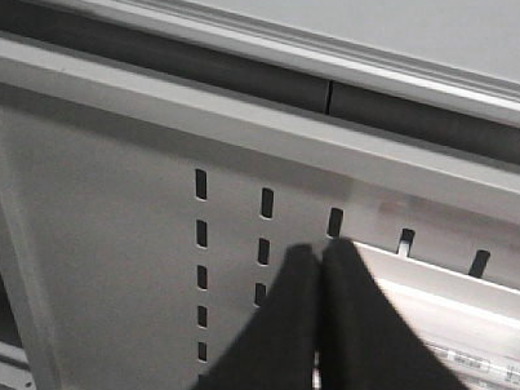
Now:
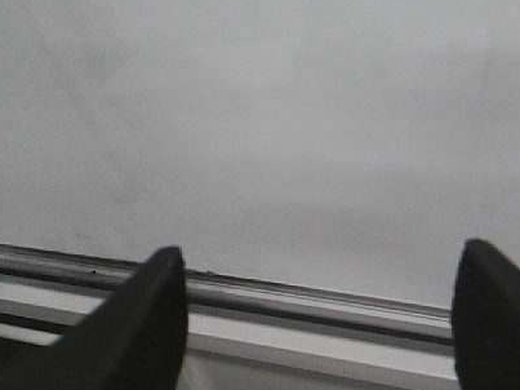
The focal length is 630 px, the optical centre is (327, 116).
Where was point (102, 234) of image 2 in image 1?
out of view
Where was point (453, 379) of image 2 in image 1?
[297, 130]
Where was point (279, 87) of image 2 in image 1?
out of view
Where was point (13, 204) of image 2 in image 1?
out of view
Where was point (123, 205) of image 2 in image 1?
out of view
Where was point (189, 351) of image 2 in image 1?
out of view
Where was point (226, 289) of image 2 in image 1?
out of view
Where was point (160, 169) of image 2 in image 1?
out of view
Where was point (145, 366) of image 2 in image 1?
on the gripper
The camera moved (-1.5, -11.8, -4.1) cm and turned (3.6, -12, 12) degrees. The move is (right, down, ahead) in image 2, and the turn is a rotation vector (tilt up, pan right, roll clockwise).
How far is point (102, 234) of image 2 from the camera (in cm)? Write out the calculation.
Match in image 1: out of view, so can't triangulate
Estimated depth ~ 37.8 cm
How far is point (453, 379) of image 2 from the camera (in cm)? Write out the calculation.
Match in image 1: (297, 130)
Lens distortion: small
With the camera's turn undone = (297, 130) rotated by (-3.6, 12, -12) degrees = (437, 162)
Shift in y = 162 - 379 = -217 px
Pixels from centre = 162 - 116 = 46 px
Depth = (focal length * move down - pixels from centre * move ahead) / shift = (630 * (-11.8) - 46 * (-4.1)) / (-217) = (-7434 - (-188.6)) / (-217) = -7245.4 / (-217) = 33.4 cm
